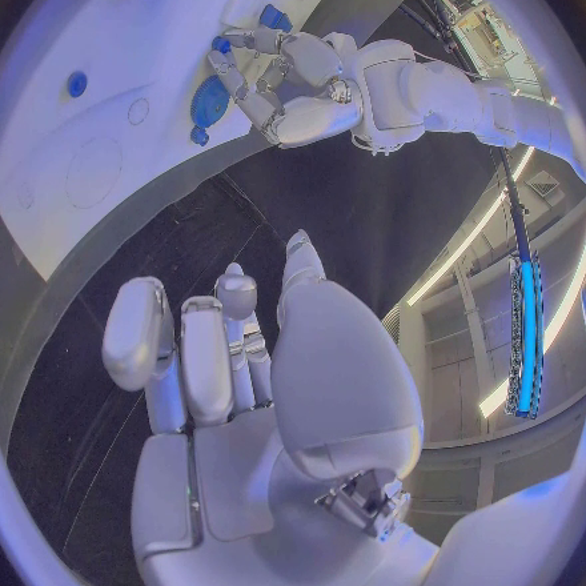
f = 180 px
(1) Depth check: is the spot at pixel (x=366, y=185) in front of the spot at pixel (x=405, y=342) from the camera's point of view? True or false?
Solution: true
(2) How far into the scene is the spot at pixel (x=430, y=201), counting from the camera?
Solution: 27.8 in
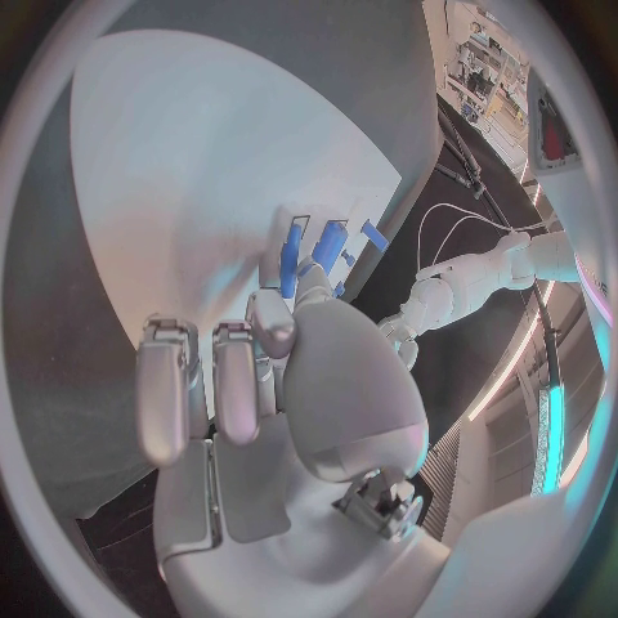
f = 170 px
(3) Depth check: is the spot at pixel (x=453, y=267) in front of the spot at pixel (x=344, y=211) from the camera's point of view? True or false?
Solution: false
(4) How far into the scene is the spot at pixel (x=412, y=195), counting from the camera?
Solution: 16.5 in
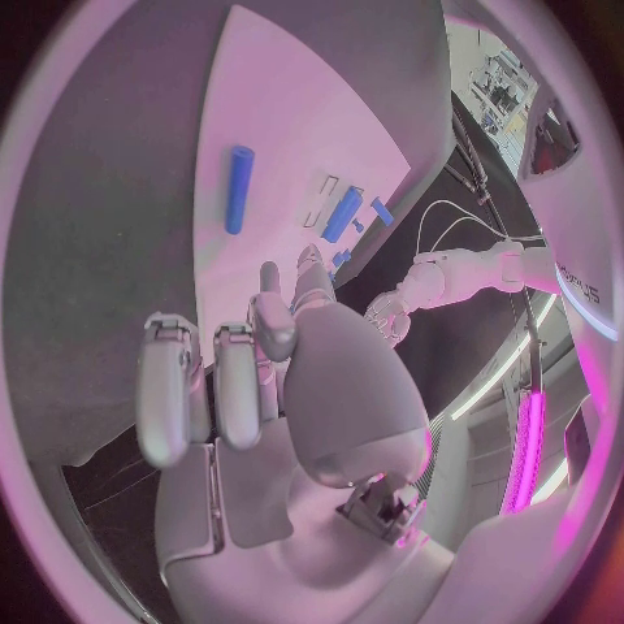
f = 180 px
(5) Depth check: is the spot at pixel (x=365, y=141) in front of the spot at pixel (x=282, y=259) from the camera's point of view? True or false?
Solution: true
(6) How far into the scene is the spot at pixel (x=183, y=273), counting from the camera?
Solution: 5.2 in
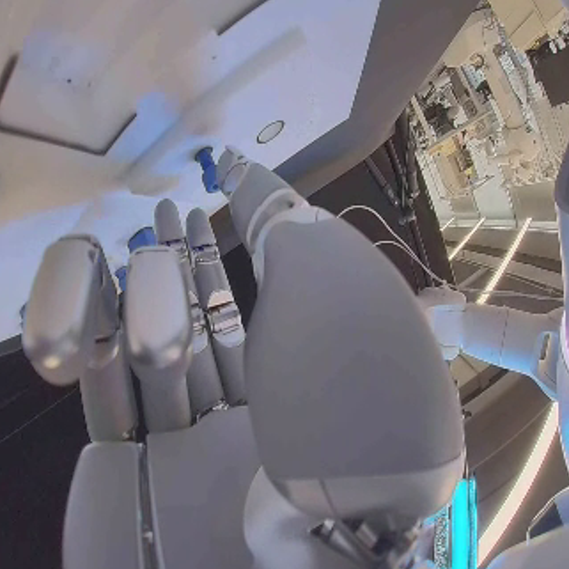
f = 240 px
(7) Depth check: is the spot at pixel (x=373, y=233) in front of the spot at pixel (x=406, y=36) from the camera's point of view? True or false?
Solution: false
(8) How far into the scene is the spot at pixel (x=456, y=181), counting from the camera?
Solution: 118.6 in
